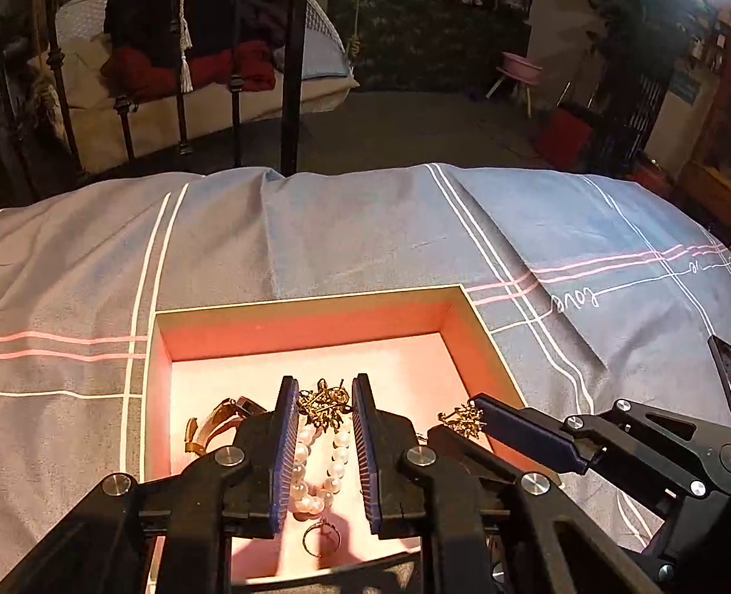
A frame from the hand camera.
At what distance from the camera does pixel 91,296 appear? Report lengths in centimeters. Its depth is about 22.7 cm.
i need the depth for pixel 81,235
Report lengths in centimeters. It's roughly 26.2 cm from the lens.
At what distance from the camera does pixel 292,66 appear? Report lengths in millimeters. 642 mm, roughly.
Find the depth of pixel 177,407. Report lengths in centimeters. I'd say 20.1 cm.
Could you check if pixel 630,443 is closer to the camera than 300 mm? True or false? True
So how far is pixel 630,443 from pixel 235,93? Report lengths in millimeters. Somewhere around 768 mm.
